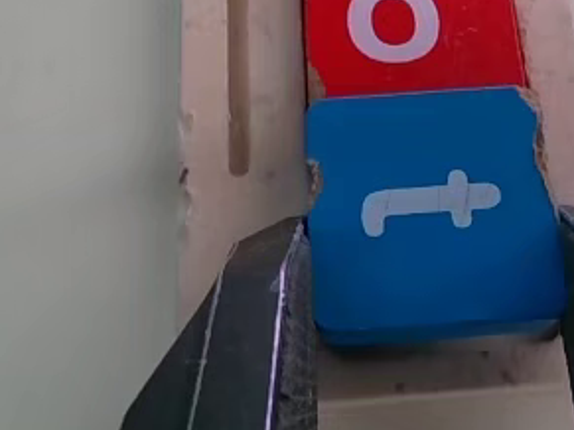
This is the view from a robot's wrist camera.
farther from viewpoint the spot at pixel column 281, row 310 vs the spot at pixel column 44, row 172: The spot at pixel column 44, row 172.
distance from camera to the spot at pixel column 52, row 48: 5.1 inches.
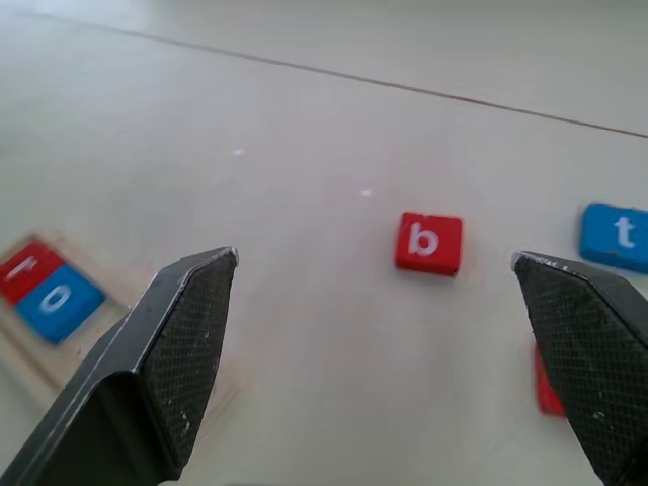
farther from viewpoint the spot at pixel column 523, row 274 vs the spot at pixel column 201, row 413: The spot at pixel column 523, row 274.
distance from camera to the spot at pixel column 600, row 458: 2.7 inches.
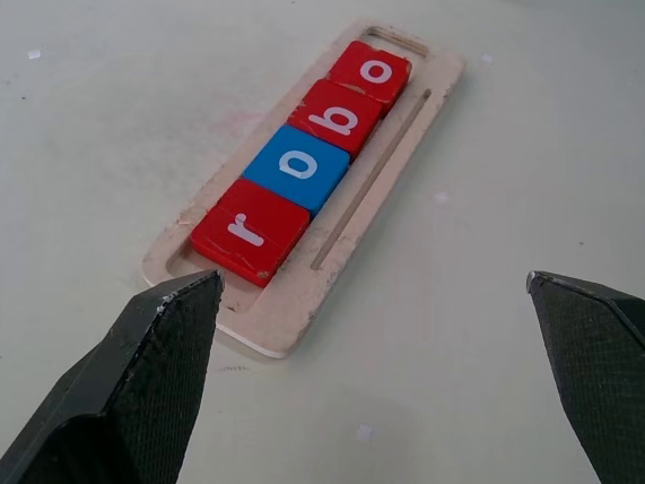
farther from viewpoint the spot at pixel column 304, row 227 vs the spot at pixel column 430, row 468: The spot at pixel column 304, row 227.
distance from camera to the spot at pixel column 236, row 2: 9.3 inches.
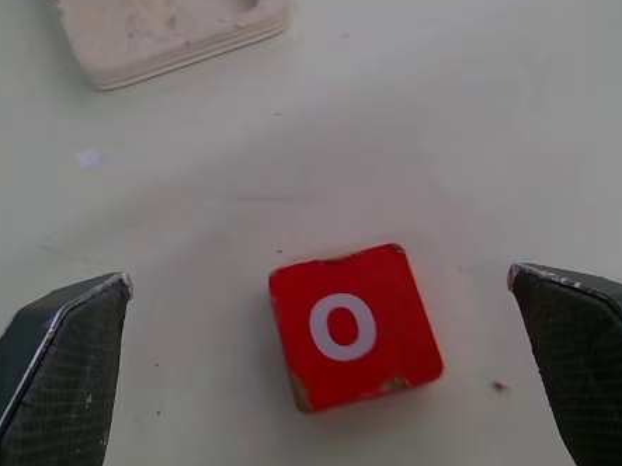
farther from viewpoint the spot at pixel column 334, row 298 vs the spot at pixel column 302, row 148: The spot at pixel column 302, row 148.
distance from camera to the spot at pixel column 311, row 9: 6.4 inches.
